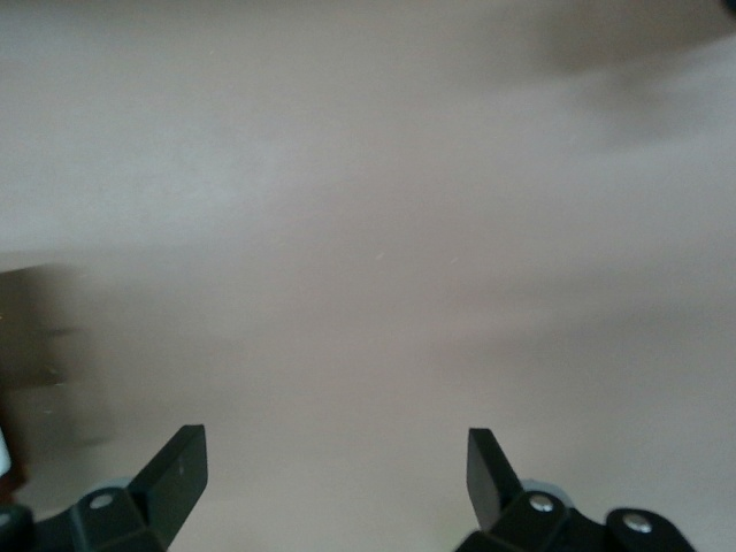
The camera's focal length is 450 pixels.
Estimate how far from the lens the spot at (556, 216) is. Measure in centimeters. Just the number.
57.1

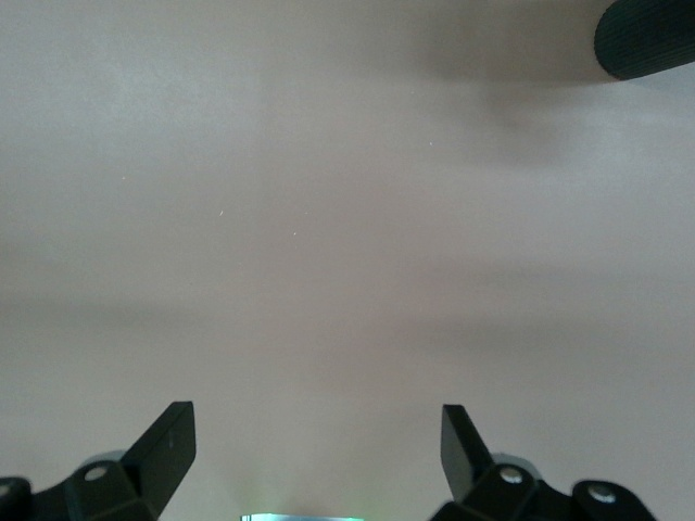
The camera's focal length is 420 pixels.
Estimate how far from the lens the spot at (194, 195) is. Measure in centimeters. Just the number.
54.1

